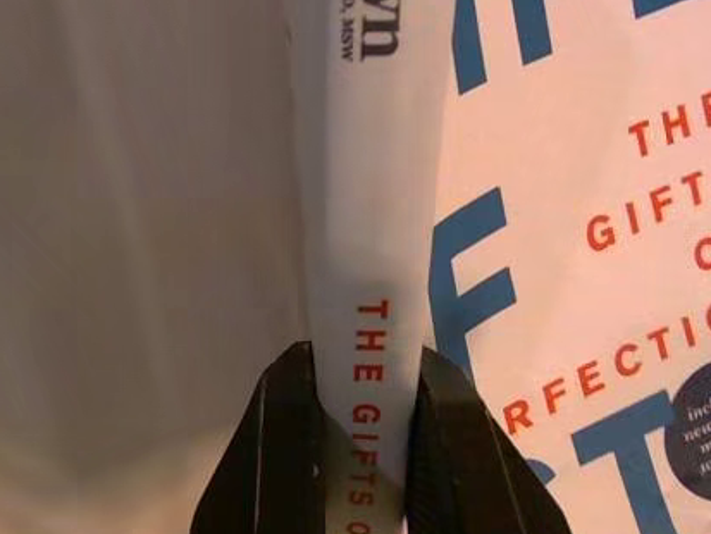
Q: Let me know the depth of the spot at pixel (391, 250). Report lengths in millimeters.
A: Depth: 75 millimeters.
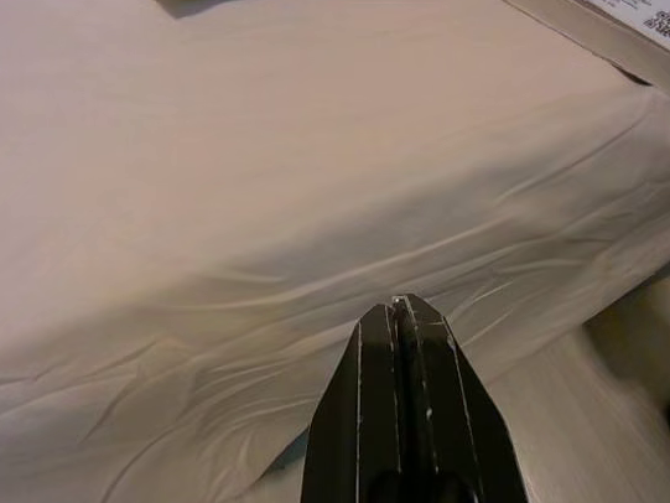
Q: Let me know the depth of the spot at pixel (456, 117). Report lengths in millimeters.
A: Depth: 234 millimeters.
